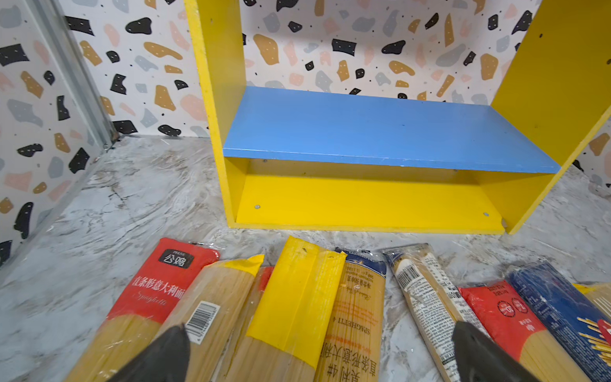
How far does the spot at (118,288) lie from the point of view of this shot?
Close to 36.0 centimeters.
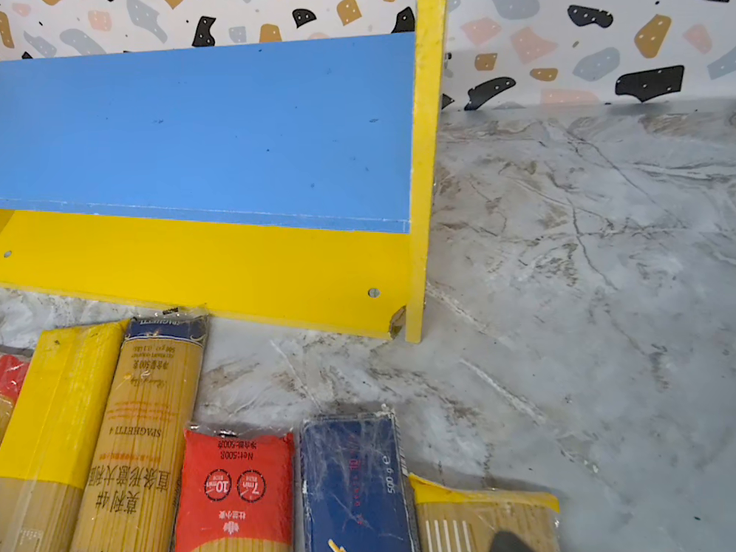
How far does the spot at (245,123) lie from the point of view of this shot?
Close to 39.3 centimeters.
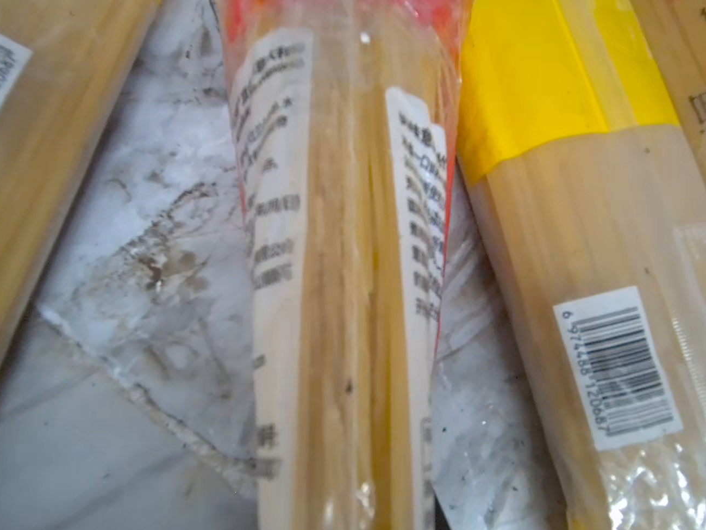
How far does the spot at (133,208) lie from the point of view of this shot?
Close to 13.6 centimeters.
